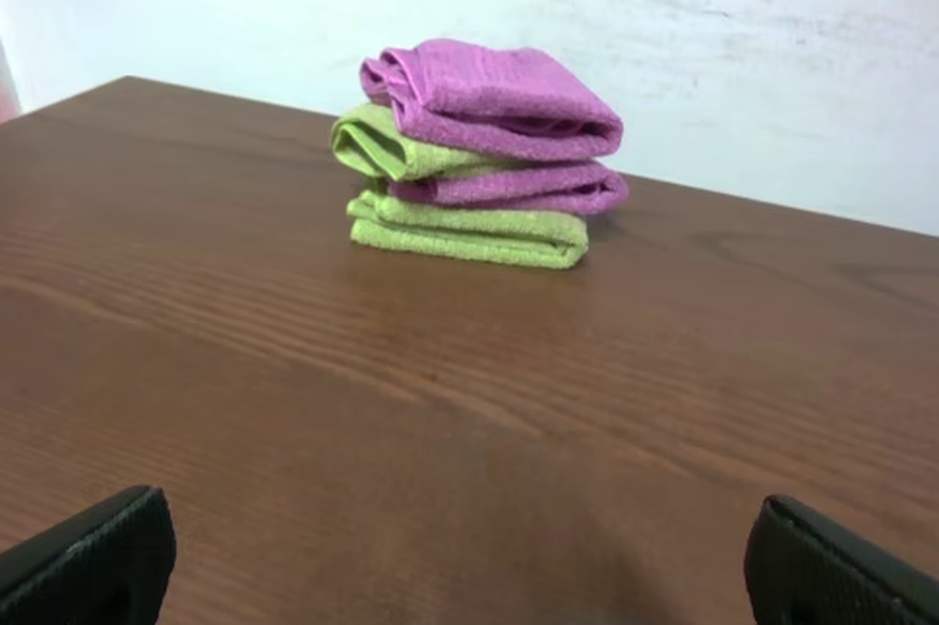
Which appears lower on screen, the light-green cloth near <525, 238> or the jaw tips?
the jaw tips
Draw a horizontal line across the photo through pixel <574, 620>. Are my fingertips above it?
yes
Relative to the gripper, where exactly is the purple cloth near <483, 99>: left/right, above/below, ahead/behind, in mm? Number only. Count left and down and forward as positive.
-15, -16, +310
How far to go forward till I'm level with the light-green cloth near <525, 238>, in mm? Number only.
331
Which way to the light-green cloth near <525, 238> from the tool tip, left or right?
right
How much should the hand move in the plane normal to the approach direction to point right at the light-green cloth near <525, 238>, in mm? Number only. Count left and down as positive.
-47, +78
